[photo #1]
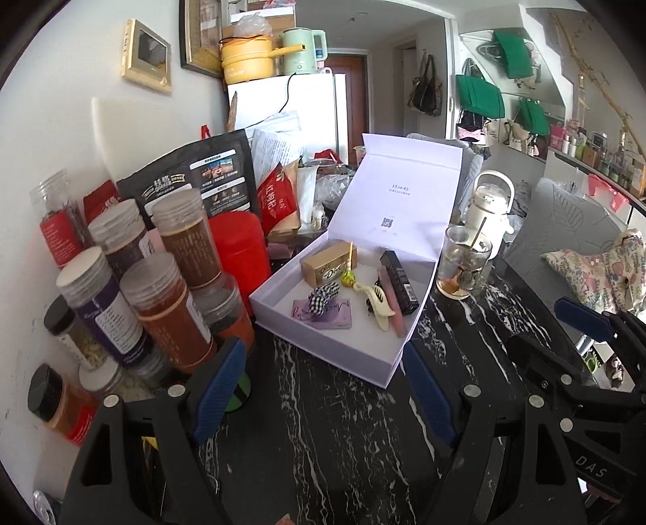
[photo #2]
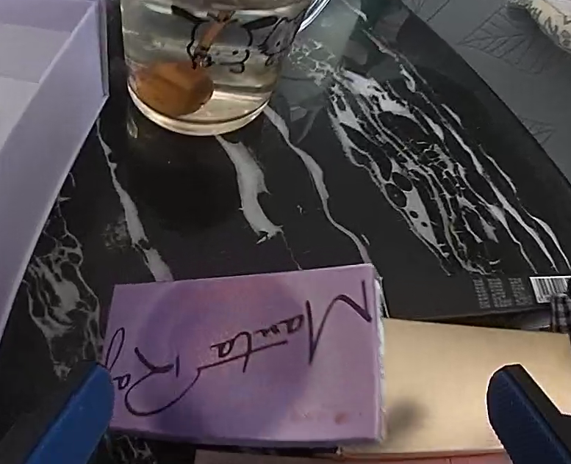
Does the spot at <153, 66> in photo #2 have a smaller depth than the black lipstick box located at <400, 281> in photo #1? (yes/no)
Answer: Yes
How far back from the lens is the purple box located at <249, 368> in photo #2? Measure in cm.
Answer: 12.0 centimeters
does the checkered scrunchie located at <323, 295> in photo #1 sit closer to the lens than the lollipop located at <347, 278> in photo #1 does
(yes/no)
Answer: Yes
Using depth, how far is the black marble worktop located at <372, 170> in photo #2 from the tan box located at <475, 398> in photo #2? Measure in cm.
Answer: 12.5 centimeters
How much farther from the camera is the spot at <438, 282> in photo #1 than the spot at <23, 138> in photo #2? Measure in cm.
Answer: 28.7 centimeters
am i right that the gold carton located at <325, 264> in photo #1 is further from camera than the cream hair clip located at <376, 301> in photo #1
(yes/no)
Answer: Yes
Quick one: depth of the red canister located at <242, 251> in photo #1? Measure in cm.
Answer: 32.2 centimeters
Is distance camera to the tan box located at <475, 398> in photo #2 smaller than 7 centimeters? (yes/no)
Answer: No
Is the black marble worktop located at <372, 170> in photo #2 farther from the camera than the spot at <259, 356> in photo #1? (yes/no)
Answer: No
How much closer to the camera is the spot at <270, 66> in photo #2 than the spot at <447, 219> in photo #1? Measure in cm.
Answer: 22.9 centimeters
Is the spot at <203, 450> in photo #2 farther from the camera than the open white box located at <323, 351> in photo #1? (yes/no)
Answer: No
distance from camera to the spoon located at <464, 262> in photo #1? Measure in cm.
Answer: 34.3 centimeters
